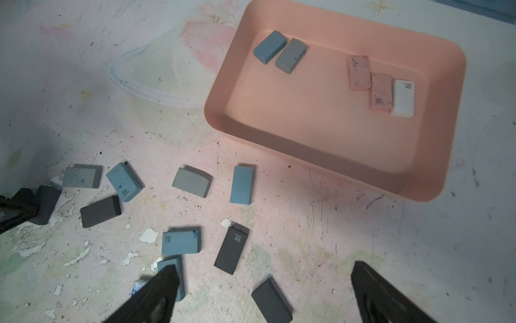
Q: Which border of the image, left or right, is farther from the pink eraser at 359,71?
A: Left.
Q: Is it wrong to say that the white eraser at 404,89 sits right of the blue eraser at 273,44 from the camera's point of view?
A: No.
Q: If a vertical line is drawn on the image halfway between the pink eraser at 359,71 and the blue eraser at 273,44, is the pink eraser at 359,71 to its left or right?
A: Right.
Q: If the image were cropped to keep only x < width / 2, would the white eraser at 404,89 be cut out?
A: Yes.
